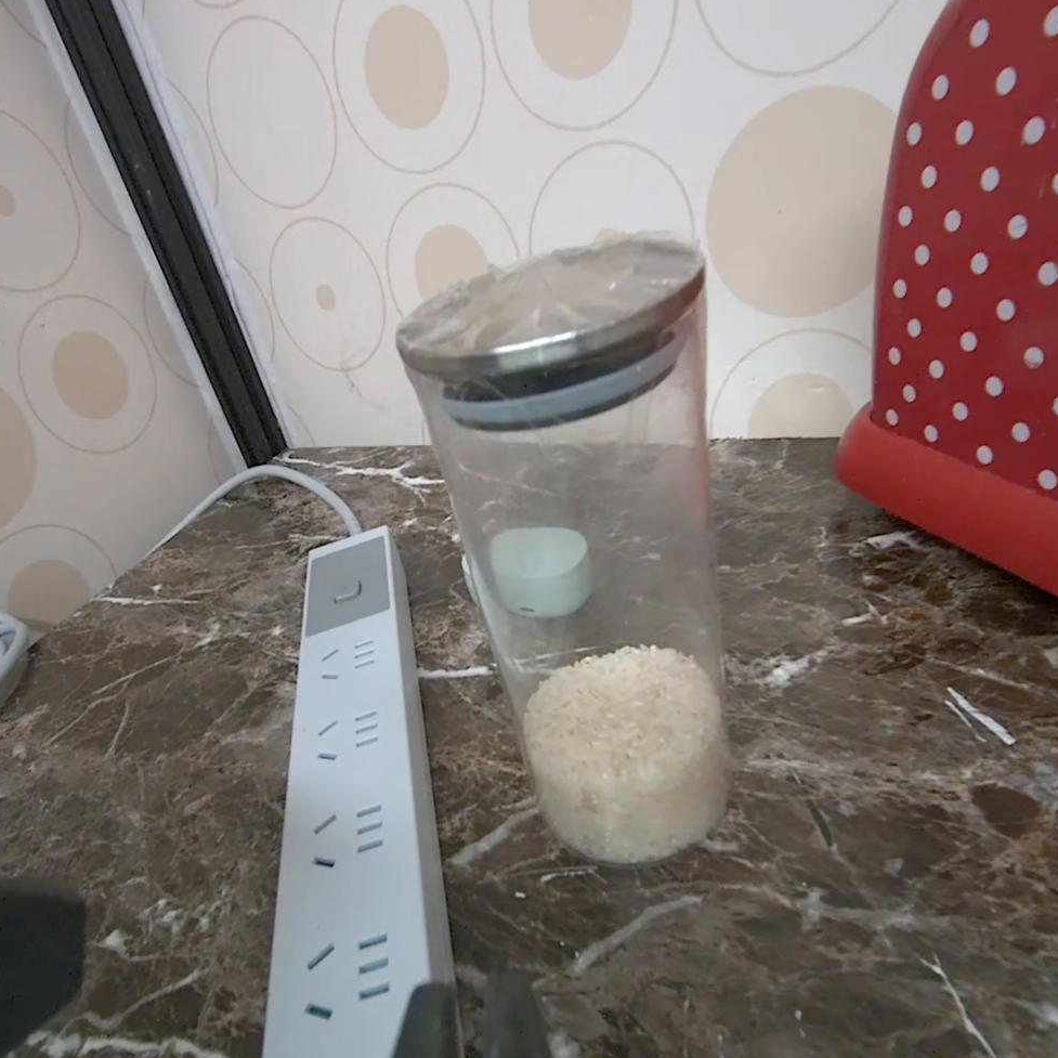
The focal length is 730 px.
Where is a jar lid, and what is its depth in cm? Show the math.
Location: (578, 301)
Edges: (398, 344), (701, 283)
Span in pixels = sqrt((701 - 398)^2 + (344 - 283)^2) = 309 px
Real span: about 6.3 cm
Distance from the camera = focal length * real span / span in pixels = 730 * 6.3 / 309 = 14.9 cm
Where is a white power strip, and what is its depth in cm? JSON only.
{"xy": [362, 947], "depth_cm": 19.0}
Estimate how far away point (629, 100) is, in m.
0.41
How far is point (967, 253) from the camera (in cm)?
24.1
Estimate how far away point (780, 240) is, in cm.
41.0
